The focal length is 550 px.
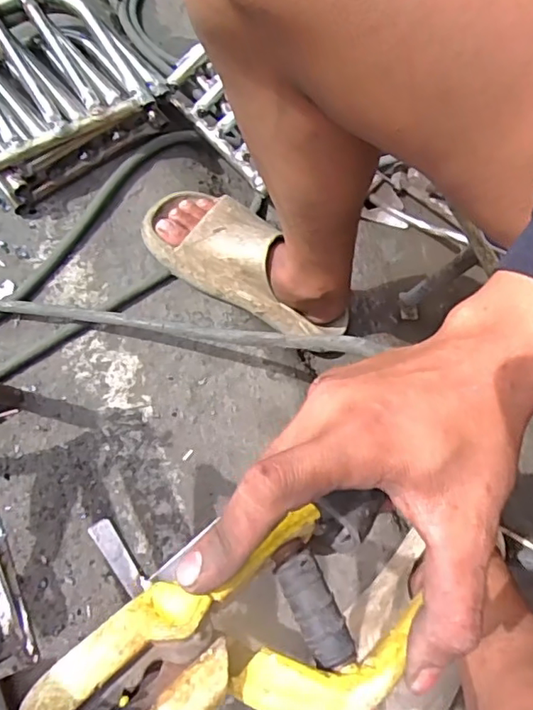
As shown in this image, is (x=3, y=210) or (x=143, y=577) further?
(x=3, y=210)

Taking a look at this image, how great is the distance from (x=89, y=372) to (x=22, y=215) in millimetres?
234

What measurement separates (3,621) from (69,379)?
0.33m

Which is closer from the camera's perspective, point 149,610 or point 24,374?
point 149,610

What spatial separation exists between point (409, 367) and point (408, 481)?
5.3 cm

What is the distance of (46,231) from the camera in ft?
2.29

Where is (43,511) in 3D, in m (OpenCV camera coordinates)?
(-0.242, 0.169, 0.604)

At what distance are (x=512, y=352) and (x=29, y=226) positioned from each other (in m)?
0.64

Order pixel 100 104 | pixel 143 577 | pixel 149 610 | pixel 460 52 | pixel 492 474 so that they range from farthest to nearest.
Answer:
pixel 100 104 → pixel 143 577 → pixel 460 52 → pixel 492 474 → pixel 149 610

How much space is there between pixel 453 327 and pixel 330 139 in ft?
0.57

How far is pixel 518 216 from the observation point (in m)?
0.34

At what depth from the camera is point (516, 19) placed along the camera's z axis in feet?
0.85

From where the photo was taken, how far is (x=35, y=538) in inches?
23.48

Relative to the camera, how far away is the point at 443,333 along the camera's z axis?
10.69 inches

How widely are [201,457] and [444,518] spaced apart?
0.44 metres

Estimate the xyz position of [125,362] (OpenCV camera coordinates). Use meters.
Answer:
(-0.170, 0.009, 0.660)

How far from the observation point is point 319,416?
0.781 ft

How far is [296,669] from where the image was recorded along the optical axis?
0.682 ft

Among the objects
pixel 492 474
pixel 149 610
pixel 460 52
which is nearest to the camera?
pixel 149 610

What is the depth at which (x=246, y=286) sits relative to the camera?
66.8 centimetres

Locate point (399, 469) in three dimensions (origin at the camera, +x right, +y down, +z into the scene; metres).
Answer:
(0.053, 0.045, 0.225)

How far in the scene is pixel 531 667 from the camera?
1.228 ft

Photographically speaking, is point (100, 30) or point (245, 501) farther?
point (100, 30)
